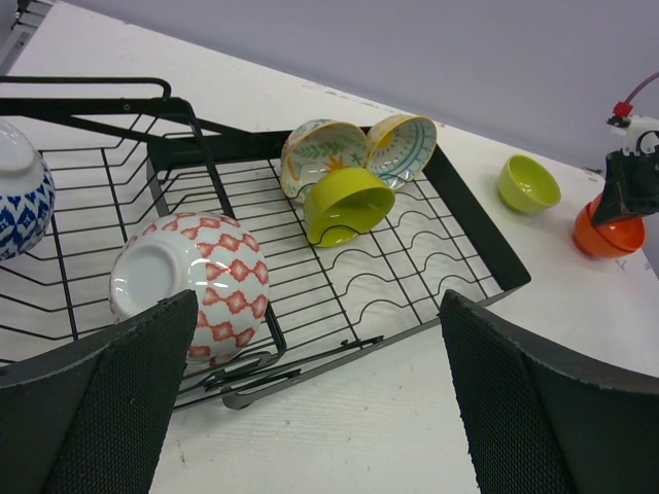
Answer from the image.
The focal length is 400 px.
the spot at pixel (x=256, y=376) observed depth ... 0.28m.
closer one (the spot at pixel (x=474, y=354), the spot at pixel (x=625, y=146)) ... The spot at pixel (x=474, y=354).
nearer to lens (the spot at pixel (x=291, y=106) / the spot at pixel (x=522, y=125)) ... The spot at pixel (x=291, y=106).
